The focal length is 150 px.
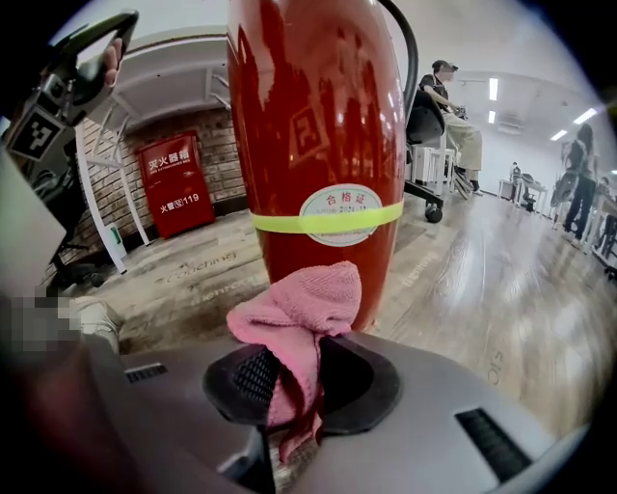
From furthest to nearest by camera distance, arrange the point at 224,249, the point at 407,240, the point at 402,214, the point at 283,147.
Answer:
the point at 402,214
the point at 224,249
the point at 407,240
the point at 283,147

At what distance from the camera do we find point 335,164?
0.06 meters

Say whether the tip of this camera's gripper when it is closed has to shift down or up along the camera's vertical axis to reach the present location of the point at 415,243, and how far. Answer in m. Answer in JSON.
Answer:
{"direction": "up", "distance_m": 0.073}

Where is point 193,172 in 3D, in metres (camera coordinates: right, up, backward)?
(-0.581, 0.407, -0.588)

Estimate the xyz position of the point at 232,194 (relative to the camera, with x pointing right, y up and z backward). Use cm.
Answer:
(-50.1, 38.8, -90.3)

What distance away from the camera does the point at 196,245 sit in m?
0.48

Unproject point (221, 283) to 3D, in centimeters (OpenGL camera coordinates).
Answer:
(-17.5, -6.7, -27.4)

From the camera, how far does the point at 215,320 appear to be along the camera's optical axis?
0.19 metres

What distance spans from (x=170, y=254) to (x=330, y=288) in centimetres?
64.5

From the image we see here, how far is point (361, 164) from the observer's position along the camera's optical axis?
6.5 cm

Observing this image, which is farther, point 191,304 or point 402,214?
point 402,214

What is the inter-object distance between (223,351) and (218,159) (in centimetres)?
108.5

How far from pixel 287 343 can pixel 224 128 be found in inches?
45.83

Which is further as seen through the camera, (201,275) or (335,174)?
(201,275)

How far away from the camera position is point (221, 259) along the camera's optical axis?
363mm

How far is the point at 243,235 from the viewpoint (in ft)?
1.63

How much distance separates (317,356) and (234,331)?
57 millimetres

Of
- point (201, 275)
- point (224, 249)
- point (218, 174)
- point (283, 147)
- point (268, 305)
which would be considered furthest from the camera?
point (218, 174)

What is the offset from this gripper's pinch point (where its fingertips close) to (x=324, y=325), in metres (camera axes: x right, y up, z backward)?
(0.018, 0.007, 0.022)

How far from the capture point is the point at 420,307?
0.564ft

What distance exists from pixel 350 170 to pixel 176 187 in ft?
2.94

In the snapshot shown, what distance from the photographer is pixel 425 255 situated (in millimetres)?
282

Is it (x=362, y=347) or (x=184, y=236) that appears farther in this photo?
(x=184, y=236)

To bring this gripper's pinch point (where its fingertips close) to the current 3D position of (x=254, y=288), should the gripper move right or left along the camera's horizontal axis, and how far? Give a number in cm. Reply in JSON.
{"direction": "left", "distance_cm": 8.7}

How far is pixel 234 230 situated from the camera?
57.0cm

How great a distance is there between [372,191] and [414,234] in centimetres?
42.0

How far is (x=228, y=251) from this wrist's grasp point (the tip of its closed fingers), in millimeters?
371
